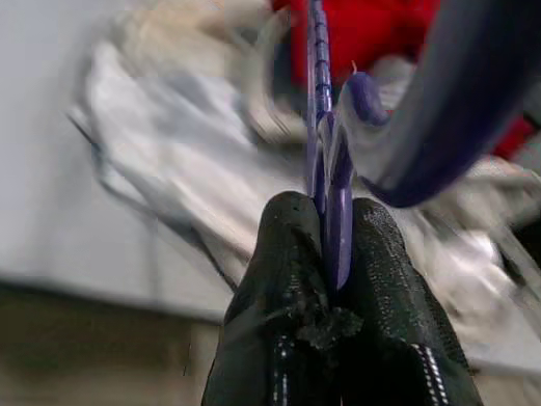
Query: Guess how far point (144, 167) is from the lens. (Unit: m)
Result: Approximately 0.258 meters.
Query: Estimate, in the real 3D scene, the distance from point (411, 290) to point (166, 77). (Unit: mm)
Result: Looks like 321 millimeters.
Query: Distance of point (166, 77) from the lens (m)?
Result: 0.343 meters.
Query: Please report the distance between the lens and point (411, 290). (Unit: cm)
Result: That's 6.2 centimeters.
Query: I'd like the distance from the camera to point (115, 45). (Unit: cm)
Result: Close to 33.4 centimeters.
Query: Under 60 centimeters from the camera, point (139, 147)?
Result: yes
